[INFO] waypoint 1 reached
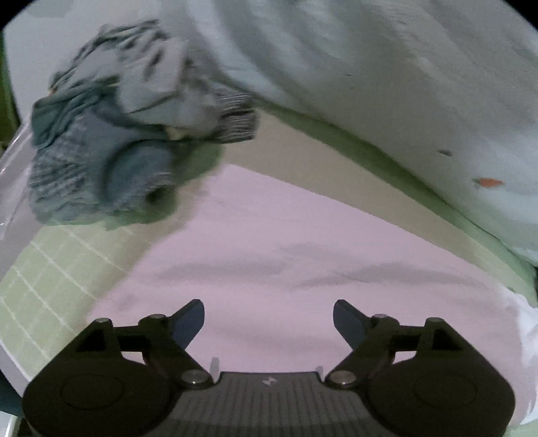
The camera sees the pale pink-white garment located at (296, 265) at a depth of 297 mm.
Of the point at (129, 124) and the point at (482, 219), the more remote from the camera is the point at (482, 219).
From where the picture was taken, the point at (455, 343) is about 68 mm away.
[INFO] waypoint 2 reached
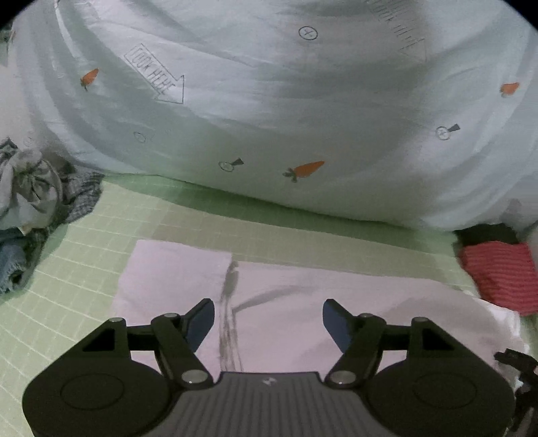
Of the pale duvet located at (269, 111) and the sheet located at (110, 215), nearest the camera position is the pale duvet.
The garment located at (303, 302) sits 342 mm from the camera.
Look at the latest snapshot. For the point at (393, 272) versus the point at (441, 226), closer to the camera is the point at (393, 272).
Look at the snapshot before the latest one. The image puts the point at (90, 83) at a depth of 204 mm.
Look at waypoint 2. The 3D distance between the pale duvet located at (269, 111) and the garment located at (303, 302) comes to 285 mm.
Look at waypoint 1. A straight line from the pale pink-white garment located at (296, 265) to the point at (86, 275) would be 247 mm long.
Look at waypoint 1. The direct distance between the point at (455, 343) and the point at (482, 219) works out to 555 mm.
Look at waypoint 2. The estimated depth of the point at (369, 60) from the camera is 274 mm.
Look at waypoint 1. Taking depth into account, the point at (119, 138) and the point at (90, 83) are 99 mm apart.
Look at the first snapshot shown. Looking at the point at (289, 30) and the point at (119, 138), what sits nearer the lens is the point at (119, 138).
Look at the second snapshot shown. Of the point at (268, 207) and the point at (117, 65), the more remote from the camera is the point at (268, 207).
